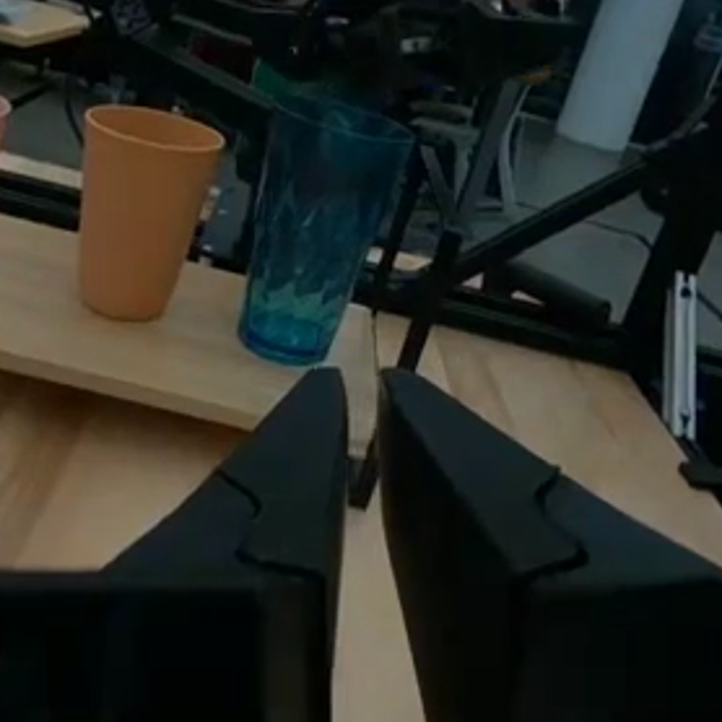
If the orange-brown cup seen at 149,209 and the teal cup seen at 320,229 were packed into a tray keeping their left-to-right order from the photo, which end would the orange-brown cup seen at 149,209 go in, left or right?
left

After a horizontal flip (left swapped with right), which half of the image would the orange-brown cup seen at 149,209 be in, right or left?
right

